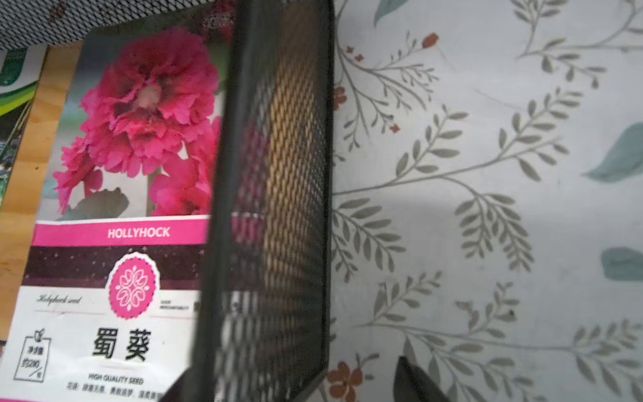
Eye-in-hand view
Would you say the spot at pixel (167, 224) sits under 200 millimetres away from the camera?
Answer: Yes
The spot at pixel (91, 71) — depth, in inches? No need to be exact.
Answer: 6
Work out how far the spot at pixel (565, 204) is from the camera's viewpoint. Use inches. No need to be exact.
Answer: 5
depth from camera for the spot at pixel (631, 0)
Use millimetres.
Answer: 139
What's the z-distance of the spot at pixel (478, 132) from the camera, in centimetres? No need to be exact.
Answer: 14
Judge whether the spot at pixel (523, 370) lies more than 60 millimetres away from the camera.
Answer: Yes
